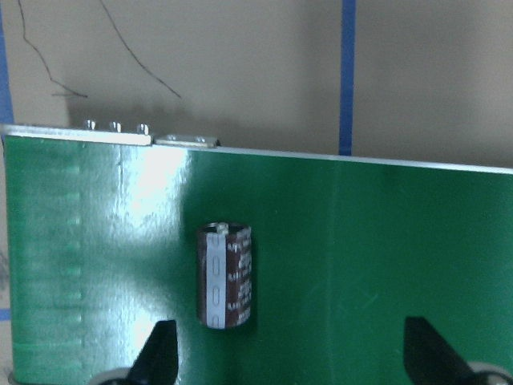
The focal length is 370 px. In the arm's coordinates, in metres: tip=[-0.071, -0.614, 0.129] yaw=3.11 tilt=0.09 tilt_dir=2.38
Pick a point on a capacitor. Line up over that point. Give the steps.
Capacitor: pixel (223, 277)
Spot straight below the gripper: (272, 274)
Gap right in the picture ≈ -0.029 m
Gap up in the picture ≈ 0.005 m
Picture right, in the arm's axes = (cos(yaw), sin(yaw)) = (cos(3.11), sin(3.11)) = (-1.000, 0.032)
Picture up, in the arm's axes = (-sin(yaw), cos(yaw)) = (-0.032, -1.000)
Move = gap right * picture right + gap up * picture up = -0.029 * (-1.000, 0.032) + 0.005 * (-0.032, -1.000) = (0.029, -0.006) m
Goal = tip + move = (-0.071, -0.614) + (0.029, -0.006) = (-0.042, -0.620) m
Length of the move = sqrt(0.029^2 + (-0.006)^2) = 0.030 m
Lined up to begin with (within 0.02 m)? 0.030 >= 0.02, so no
